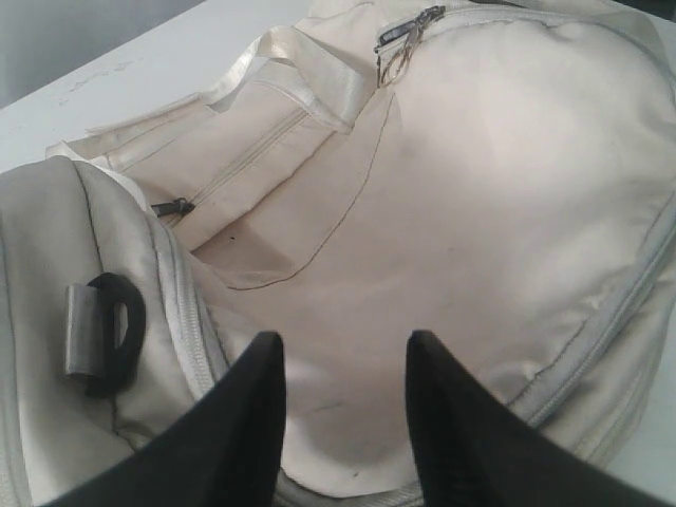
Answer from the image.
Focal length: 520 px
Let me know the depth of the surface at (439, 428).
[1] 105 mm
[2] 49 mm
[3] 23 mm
[1] 105 mm
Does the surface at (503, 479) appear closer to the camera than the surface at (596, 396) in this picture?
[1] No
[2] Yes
[2] Yes
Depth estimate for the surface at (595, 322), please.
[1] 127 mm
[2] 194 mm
[2] 194 mm
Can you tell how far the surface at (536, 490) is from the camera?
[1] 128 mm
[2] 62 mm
[2] 62 mm
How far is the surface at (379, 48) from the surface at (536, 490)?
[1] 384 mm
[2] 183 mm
[1] 384 mm
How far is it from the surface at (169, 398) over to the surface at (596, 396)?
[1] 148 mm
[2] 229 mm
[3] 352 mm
[1] 148 mm
